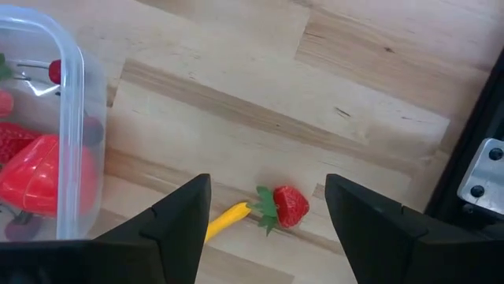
Input: In the camera image, does the tupperware fail to be on the gripper's right?
Output: Yes
Input: A robot computes the horizontal offset from the strawberry at x=282, y=206 to the tupperware in image pixels, with x increasing rightward. Is that offset positive or negative?
Output: Negative
